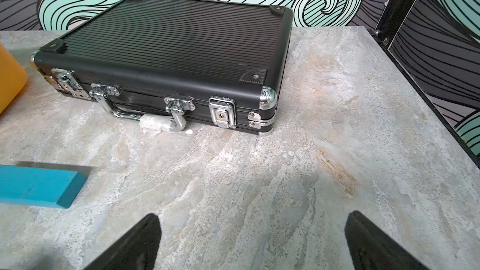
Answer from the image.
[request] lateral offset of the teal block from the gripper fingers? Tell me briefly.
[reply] I'd say 20.2cm left.
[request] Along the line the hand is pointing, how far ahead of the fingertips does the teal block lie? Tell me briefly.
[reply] About 6.2cm along the axis.
